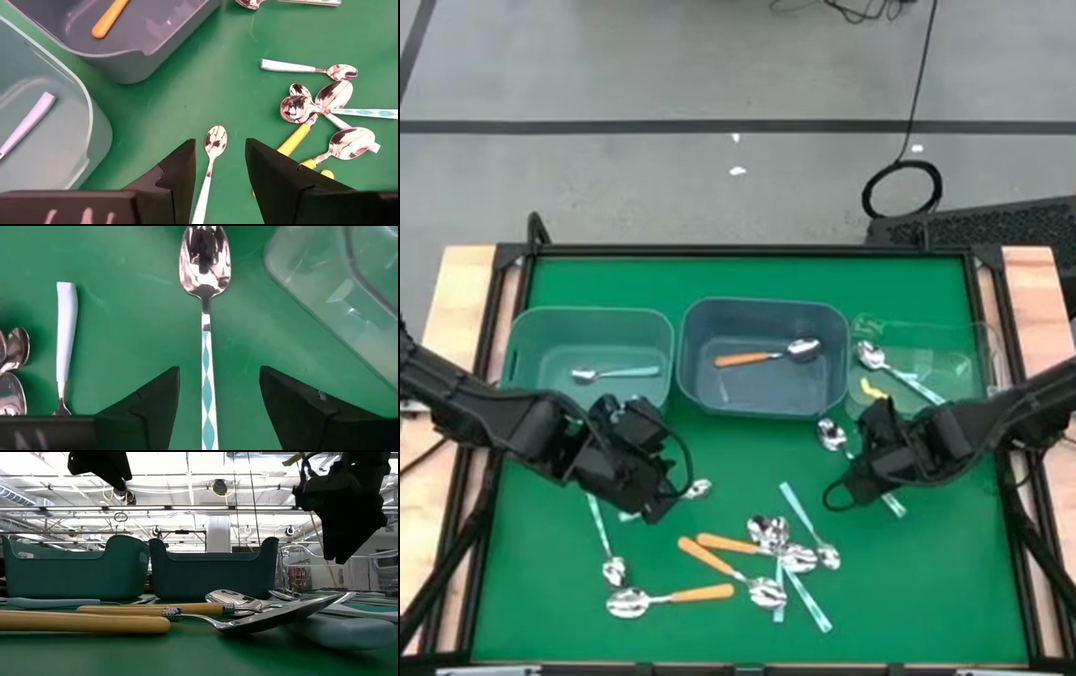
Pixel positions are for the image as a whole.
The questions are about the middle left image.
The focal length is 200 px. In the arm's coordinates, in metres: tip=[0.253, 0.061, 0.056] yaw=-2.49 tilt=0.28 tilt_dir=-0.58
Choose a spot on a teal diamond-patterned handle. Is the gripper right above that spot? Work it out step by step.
Teal diamond-patterned handle: at (205, 357)
Where the gripper would land: (219, 353)
Error right in the image ≈ -0.010 m
Error up in the image ≈ -0.002 m
Image right, in the arm's axes = (cos(yaw), sin(yaw)) = (cos(-2.49), sin(-2.49)) = (-0.795, -0.606)
Image up, in the arm's axes = (-sin(yaw), cos(yaw)) = (0.606, -0.795)
Move = error right · image right + error up · image up = -0.010 · (-0.795, -0.606) + (-0.002) · (0.606, -0.795) = (0.007, 0.008) m
New position = tip + move = (0.253, 0.061) + (0.007, 0.008) = (0.260, 0.069) m
Distance to move = √(0.007² + 0.008²) = 0.011 m
Lined up (within 0.02 m)? 0.011 < 0.02, so yes
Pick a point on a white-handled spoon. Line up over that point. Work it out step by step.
White-handled spoon: at (65, 331)
Where the gripper would land: (219, 353)
Error right in the image ≈ -0.133 m
Error up in the image ≈ 0.017 m
Image right, in the arm's axes = (cos(yaw), sin(yaw)) = (cos(-2.49), sin(-2.49)) = (-0.795, -0.606)
Image up, in the arm's axes = (-sin(yaw), cos(yaw)) = (0.606, -0.795)
Move = error right · image right + error up · image up = -0.133 · (-0.795, -0.606) + 0.017 · (0.606, -0.795) = (0.116, 0.067) m
New position = tip + move = (0.253, 0.061) + (0.116, 0.067) = (0.369, 0.128) m
Distance to move = √(0.116² + 0.067²) = 0.134 m
Lined up before moving (within 0.02 m)? 0.134 ≥ 0.02, so no
